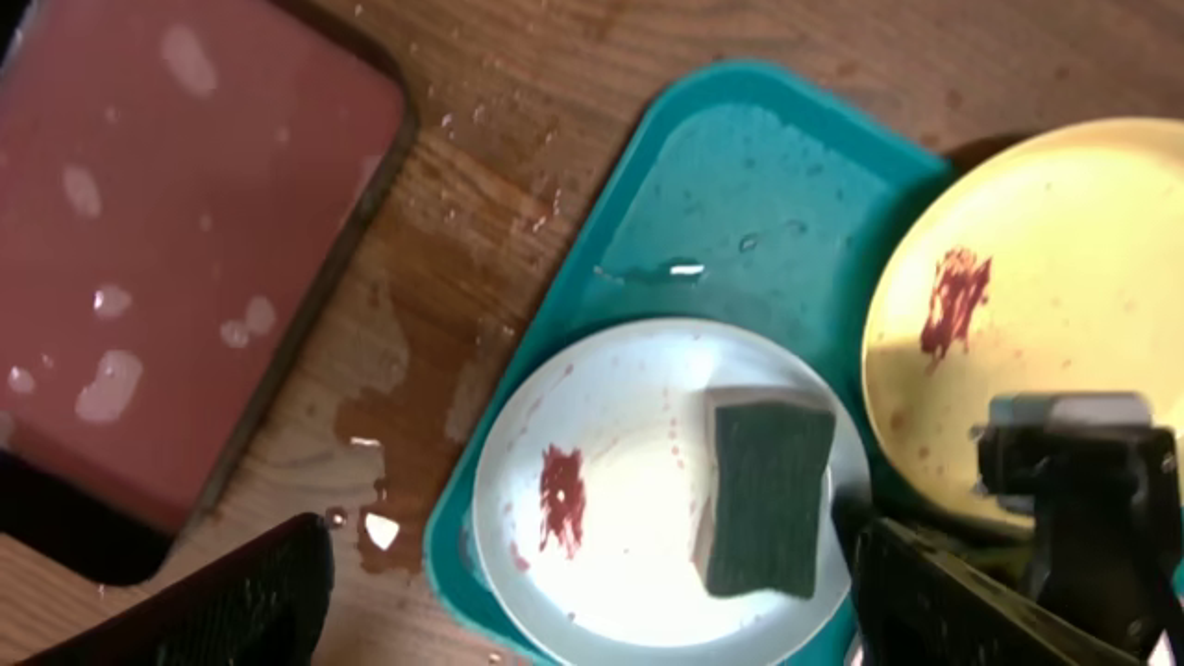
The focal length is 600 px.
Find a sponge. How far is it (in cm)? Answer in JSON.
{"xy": [770, 426], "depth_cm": 26.6}
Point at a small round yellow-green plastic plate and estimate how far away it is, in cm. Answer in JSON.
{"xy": [1029, 298], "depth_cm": 28.0}
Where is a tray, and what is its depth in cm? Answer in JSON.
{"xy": [766, 195], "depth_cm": 28.1}
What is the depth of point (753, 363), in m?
0.288
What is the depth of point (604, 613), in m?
0.311
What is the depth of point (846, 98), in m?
0.277
